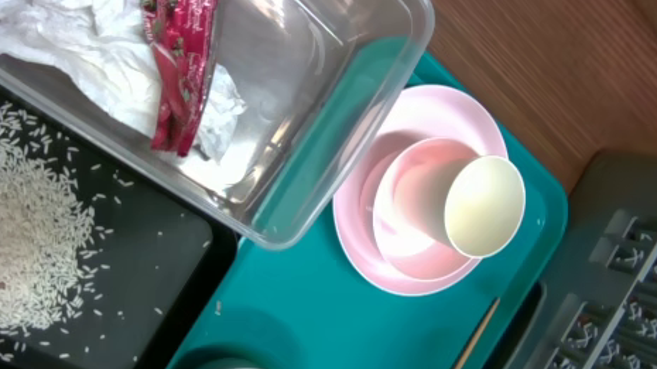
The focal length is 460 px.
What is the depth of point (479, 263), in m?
0.471
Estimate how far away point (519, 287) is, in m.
0.489
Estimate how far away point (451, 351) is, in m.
0.485
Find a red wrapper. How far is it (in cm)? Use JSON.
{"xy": [180, 9], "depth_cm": 28.1}
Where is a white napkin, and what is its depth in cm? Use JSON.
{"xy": [69, 30], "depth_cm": 27.6}
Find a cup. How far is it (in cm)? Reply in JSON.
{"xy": [458, 198], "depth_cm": 33.4}
